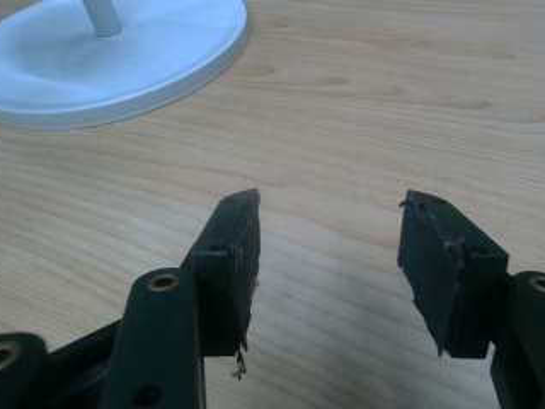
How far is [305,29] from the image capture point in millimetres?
280

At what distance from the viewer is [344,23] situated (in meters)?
0.282

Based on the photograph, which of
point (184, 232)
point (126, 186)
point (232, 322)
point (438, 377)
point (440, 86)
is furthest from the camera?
point (440, 86)

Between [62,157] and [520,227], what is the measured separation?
9.18 inches

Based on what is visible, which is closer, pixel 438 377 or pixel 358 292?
pixel 438 377

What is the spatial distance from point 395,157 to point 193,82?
136 millimetres

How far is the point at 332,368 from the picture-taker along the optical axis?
124 millimetres

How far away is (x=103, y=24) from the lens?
27.8cm

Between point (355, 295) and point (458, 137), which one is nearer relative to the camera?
point (355, 295)

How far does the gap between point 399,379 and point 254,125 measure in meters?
0.148

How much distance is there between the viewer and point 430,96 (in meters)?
0.213

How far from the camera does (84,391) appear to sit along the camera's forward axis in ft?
0.207

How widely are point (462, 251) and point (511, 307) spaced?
0.51 inches

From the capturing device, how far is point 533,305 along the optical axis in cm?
6.0

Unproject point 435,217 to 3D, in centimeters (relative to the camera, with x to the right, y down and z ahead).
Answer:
(3.7, 0.3, 8.3)

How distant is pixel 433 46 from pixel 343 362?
0.723 ft

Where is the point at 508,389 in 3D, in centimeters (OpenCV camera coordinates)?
(4.2, 3.3, 6.3)

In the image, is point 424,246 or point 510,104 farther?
point 510,104

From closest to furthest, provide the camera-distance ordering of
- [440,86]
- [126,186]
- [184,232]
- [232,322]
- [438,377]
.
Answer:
[232,322] → [438,377] → [184,232] → [126,186] → [440,86]

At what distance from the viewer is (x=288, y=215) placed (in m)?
0.168

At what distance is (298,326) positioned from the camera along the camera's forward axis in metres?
0.135

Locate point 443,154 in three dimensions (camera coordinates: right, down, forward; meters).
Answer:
(0.086, -0.025, 0.181)

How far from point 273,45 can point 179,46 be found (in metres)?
0.066
